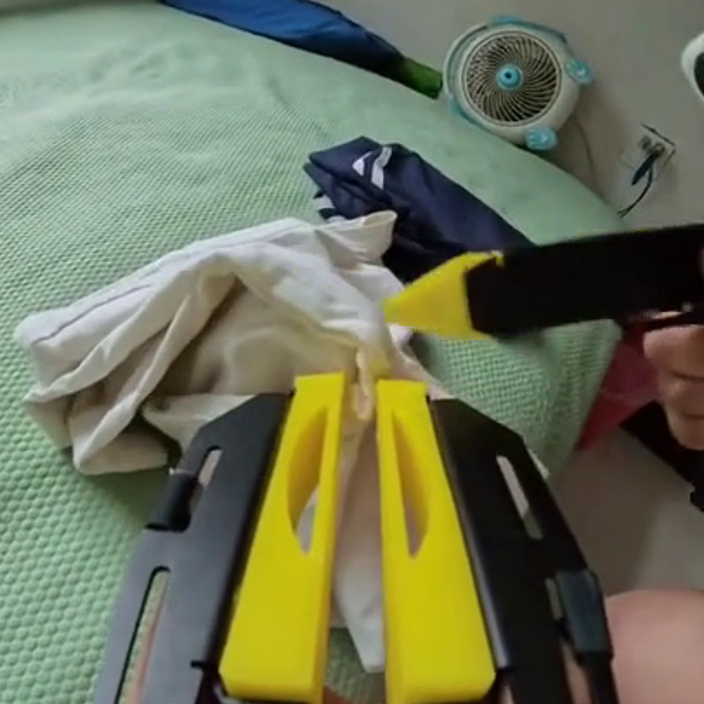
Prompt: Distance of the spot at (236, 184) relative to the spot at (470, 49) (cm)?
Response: 85.7 cm.

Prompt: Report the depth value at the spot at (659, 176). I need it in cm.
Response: 106.4 cm.

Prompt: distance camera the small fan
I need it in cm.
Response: 103.4 cm.

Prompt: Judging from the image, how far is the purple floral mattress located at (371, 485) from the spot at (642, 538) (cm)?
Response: I don't see a purple floral mattress.

